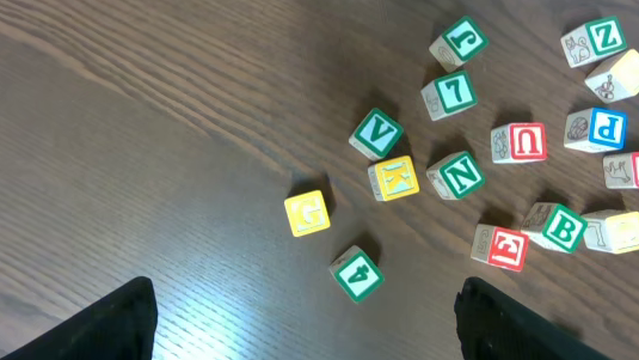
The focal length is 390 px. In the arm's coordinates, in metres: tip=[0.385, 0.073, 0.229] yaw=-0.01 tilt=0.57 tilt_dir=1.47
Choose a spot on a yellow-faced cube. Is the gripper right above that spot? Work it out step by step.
Yellow-faced cube: pixel (305, 208)
Spot straight below the gripper: (285, 233)
Error right in the picture: about 0.015 m
Error up in the picture: about 0.020 m
Picture right, in the arm's axes = (cos(yaw), sin(yaw)) = (cos(-0.01), sin(-0.01)) = (1.000, -0.010)
Picture up, in the arm's axes = (-sin(yaw), cos(yaw)) = (0.010, 1.000)
Move = error right * picture right + error up * picture up = 0.015 * (1.000, -0.010) + 0.020 * (0.010, 1.000) = (0.015, 0.020) m
Goal = tip + move = (0.385, 0.073) + (0.015, 0.020) = (0.400, 0.093) m
Distance to move = sqrt(0.015^2 + 0.020^2) = 0.025 m
Lined up (within 0.02 m)? 0.025 >= 0.02, so no
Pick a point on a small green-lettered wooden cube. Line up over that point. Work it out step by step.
Small green-lettered wooden cube: pixel (357, 275)
Spot straight below the gripper: (285, 233)
Error right in the picture: about 0.055 m
Error up in the picture: about -0.030 m
Picture right, in the arm's axes = (cos(yaw), sin(yaw)) = (cos(-0.01), sin(-0.01)) = (1.000, -0.010)
Picture up, in the arm's axes = (-sin(yaw), cos(yaw)) = (0.010, 1.000)
Move = error right * picture right + error up * picture up = 0.055 * (1.000, -0.010) + (-0.030) * (0.010, 1.000) = (0.055, -0.031) m
Goal = tip + move = (0.385, 0.073) + (0.055, -0.031) = (0.440, 0.042) m
Distance to move = sqrt(0.055^2 + (-0.031)^2) = 0.063 m
Already lined up (within 0.02 m)? 0.063 >= 0.02, so no
